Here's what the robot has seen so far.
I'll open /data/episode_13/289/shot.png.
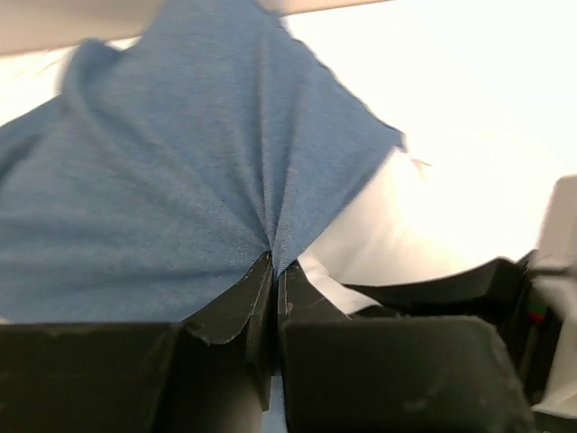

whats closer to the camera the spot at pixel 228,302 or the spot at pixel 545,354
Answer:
spot at pixel 228,302
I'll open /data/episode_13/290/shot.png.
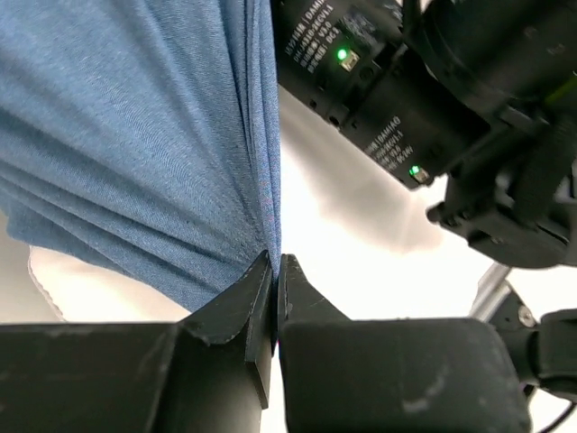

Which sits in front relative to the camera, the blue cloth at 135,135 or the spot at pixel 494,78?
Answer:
spot at pixel 494,78
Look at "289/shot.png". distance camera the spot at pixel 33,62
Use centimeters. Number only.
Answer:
46.4
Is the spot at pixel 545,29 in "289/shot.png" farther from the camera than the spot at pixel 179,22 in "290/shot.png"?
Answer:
yes
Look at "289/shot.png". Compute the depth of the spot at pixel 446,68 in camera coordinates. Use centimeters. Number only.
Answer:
51.3
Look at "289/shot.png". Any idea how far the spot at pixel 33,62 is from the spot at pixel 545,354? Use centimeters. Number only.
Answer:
60.8
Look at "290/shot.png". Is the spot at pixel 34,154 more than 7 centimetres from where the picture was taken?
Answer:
yes
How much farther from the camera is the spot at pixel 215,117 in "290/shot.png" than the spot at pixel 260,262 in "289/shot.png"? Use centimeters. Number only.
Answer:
3.0
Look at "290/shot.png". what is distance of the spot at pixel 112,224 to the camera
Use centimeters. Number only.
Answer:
15.9
